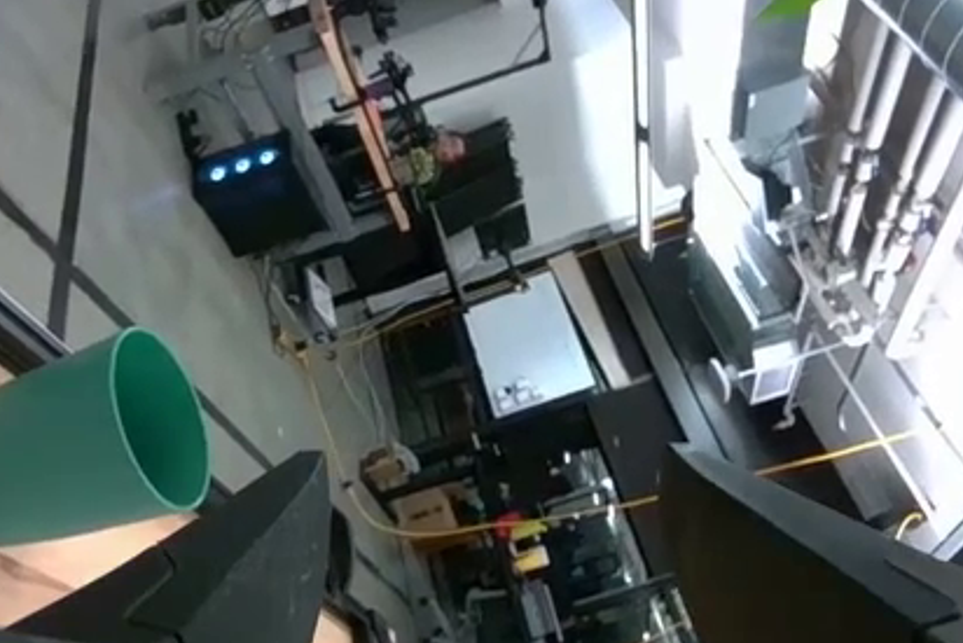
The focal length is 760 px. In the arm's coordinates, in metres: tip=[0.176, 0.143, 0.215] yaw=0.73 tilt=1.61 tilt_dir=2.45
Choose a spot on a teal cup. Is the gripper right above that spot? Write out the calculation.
Teal cup: at (71, 457)
Where the gripper would land: left of the image
Error right in the image ~ 0.010 m
Error up in the image ~ 0.163 m
Image right, in the arm's axes = (cos(yaw), sin(yaw)) = (cos(0.73), sin(0.73)) = (0.745, 0.667)
Image up, in the arm's axes = (-sin(yaw), cos(yaw)) = (-0.667, 0.745)
Move = error right * image right + error up * image up = 0.010 * (0.745, 0.667) + 0.163 * (-0.667, 0.745) = (-0.101, 0.128) m
New position = tip + move = (0.176, 0.143) + (-0.101, 0.128) = (0.075, 0.271) m
Length of the move = sqrt((-0.101)**2 + 0.128**2) = 0.163 m
Lined up (within 0.02 m)? 0.163 >= 0.02, so no
